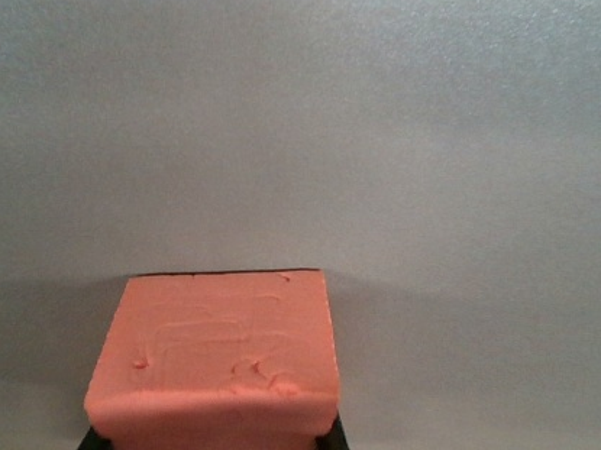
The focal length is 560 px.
Determine the distance from the surface at [432, 411] to the orange block at pixel [215, 378].
Answer: 0.110 m.
Is it the surface at [219, 165] or the orange block at pixel [215, 378] that's closer to the camera?
Answer: The orange block at pixel [215, 378].
Tell me how far it is between the surface at [468, 259] and the surface at [113, 58].
Answer: 0.127 m.
Estimate depth: the surface at [113, 58].
Answer: 0.157 m.
